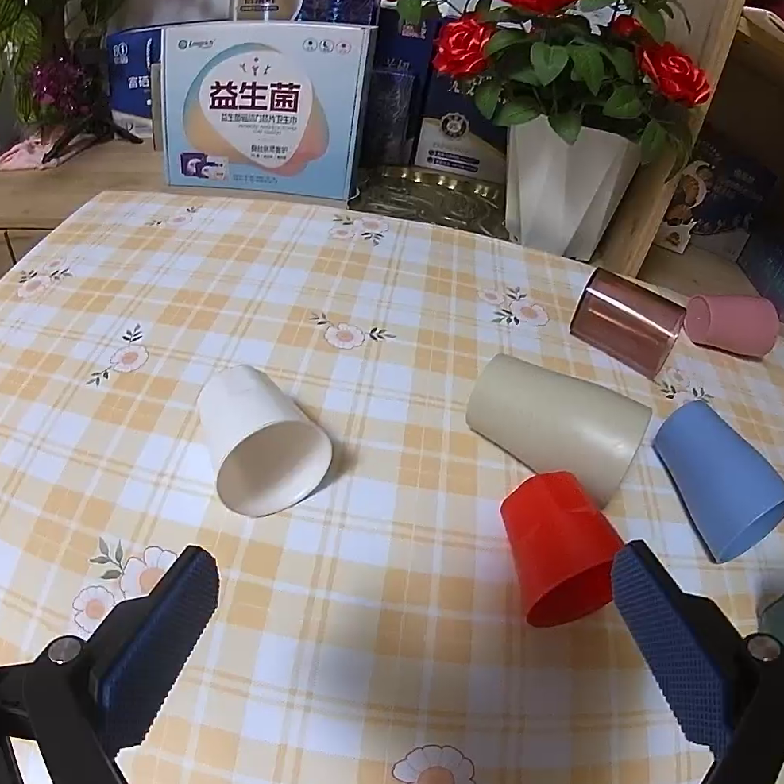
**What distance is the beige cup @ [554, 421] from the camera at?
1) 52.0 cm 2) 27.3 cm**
2

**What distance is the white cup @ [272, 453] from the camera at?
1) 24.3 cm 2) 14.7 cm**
1

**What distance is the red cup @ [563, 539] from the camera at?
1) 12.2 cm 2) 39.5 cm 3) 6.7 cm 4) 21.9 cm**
4

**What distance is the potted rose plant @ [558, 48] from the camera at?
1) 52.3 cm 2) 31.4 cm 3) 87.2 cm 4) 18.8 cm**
2

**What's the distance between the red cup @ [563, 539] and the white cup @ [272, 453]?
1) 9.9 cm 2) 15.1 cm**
2

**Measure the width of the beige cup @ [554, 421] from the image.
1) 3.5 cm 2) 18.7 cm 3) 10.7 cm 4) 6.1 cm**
4

